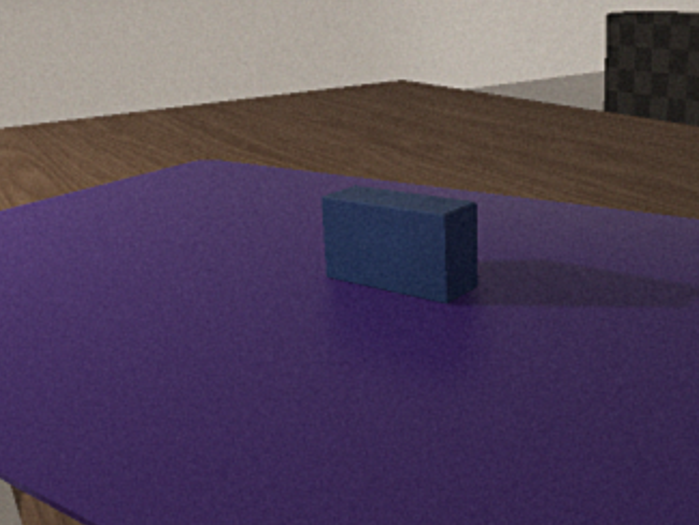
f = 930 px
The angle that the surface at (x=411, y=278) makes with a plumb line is 0°.
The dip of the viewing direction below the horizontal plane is 18°.
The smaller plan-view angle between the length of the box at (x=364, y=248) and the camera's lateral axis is 40°.
